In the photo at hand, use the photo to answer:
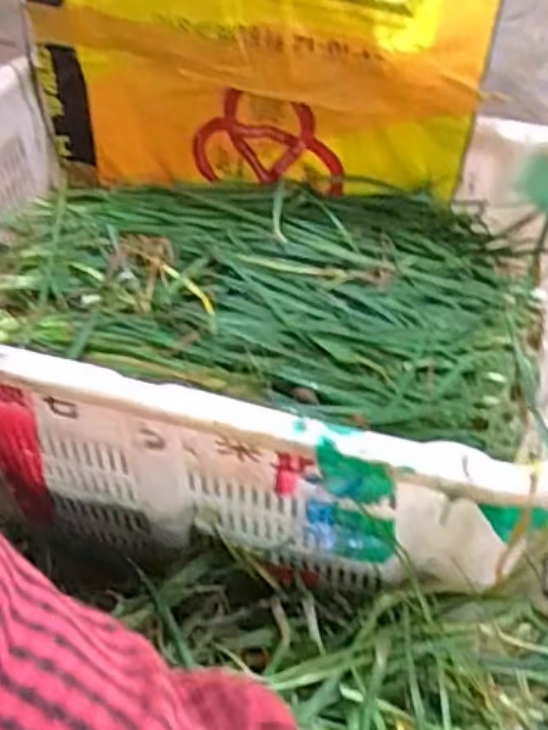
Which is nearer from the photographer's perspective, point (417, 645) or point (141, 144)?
point (417, 645)

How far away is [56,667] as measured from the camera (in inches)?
11.26

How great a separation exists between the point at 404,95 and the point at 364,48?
6.6 cm

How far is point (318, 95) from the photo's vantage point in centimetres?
88.6

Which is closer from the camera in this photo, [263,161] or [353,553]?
[353,553]

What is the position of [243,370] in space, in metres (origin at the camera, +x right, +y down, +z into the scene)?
(-0.030, 0.005, 0.816)

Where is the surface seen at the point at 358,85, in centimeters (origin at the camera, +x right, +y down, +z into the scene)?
(9.1, -29.8, 86.2)

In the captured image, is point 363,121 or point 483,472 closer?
point 483,472

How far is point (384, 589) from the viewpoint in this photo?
735 millimetres

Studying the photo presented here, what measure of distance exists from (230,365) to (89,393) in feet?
0.768

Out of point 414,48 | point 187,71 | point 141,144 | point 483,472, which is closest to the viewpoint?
point 483,472

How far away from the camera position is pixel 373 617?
723mm

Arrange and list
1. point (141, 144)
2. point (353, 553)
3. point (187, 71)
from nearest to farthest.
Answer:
point (353, 553) < point (187, 71) < point (141, 144)

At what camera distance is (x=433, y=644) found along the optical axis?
709 mm

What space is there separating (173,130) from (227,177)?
0.091m

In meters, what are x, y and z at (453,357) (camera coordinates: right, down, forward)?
(0.182, -0.008, 0.819)

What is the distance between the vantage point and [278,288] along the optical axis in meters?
0.893

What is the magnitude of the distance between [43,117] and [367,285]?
0.451 m

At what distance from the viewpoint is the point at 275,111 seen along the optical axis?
0.923 meters

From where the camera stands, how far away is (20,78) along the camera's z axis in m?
0.957

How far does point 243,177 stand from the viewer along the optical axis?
100.7 centimetres
